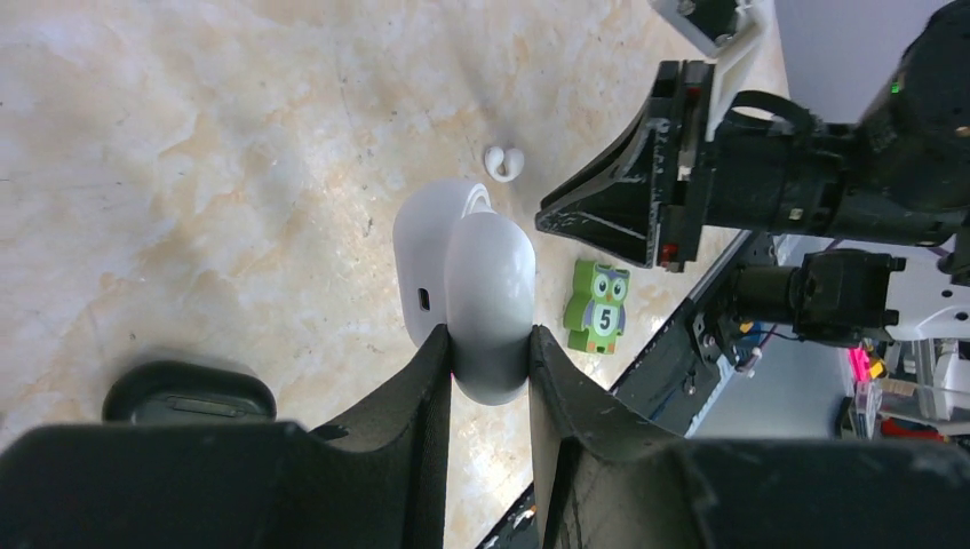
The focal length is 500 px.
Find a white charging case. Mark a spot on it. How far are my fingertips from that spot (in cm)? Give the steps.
Where the fingertips would meet: pixel (493, 339), depth ≈ 14.9 cm
White charging case: pixel (462, 248), depth ≈ 12.2 cm
Ahead = object depth - fingertip depth = 12.2 - 14.9 = -2.7 cm
Right of the fingertips ≈ -0.7 cm
Down from the fingertips ≈ -2.6 cm
Distance = √(ahead² + right² + down²) = √((-2.7)² + (-0.7)² + (-2.6)²) = 3.8 cm
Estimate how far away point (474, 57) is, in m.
0.315
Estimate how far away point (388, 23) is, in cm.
27.6
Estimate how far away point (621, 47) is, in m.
0.408
